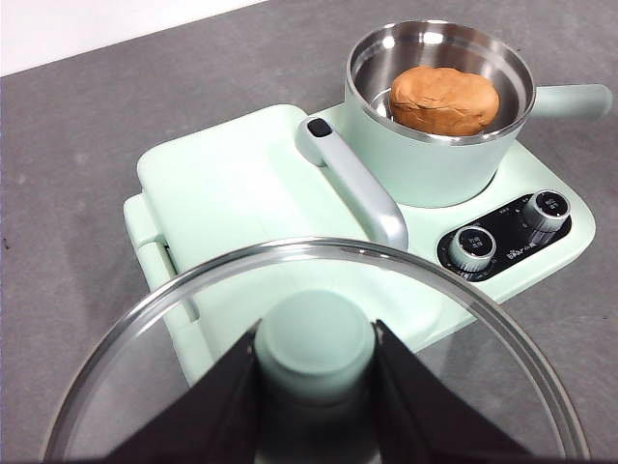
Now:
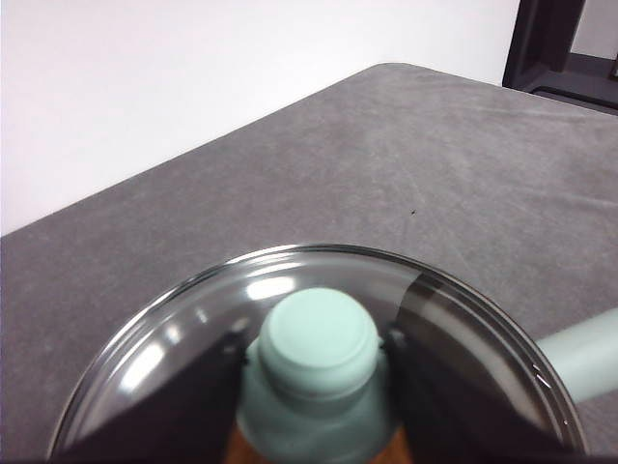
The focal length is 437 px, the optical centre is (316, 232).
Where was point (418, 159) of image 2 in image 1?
[539, 14]
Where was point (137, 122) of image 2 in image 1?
out of view
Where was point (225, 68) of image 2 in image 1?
out of view
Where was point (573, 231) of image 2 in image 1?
out of view
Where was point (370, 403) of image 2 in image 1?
moved
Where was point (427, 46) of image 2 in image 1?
out of view
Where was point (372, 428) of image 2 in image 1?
moved
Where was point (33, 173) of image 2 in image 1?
out of view
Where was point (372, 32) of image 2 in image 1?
out of view
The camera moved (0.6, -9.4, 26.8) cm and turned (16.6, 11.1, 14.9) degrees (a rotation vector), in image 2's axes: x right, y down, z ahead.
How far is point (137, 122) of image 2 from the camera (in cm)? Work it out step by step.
Match in image 1: out of view, so can't triangulate
Estimated depth ≈ 49.5 cm
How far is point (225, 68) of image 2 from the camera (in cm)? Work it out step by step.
Match in image 1: out of view, so can't triangulate
Estimated depth ≈ 55.5 cm
